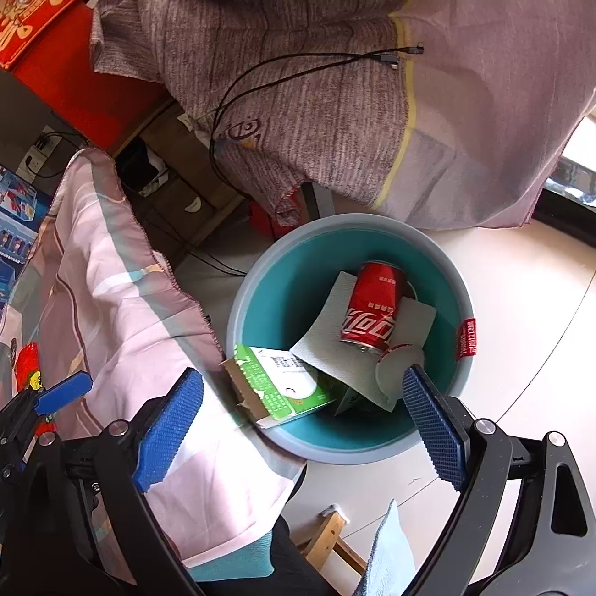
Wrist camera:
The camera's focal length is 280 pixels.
[request] How far away does the red Coca-Cola can at <372, 310> sit from the point where this was shot in centimeters?
[reply] Roughly 28.5 centimetres from the viewpoint.
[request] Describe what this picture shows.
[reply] Seen from above between two gripper fingers with blue pads, a teal bin holding a red can, white paper and a green-and-white carton stands on a pale floor among draped cloths.
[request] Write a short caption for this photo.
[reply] A robot gripper hovers over a round bin holding a soda can and other rubbish.
[request] how far away is the green-and-white carton at <282, 383> from the camera in this shot
(Unit: centimeters)
[reply] Maybe 23.4 centimetres.
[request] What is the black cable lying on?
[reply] The black cable is lying on a purplish-grey cloth.
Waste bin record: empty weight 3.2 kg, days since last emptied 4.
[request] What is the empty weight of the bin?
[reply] 3.2 kg
[request] Need depth of the object at <124, 298> from the camera. (Unit: centimeters)
[reply] I'd say 22.9 centimetres.
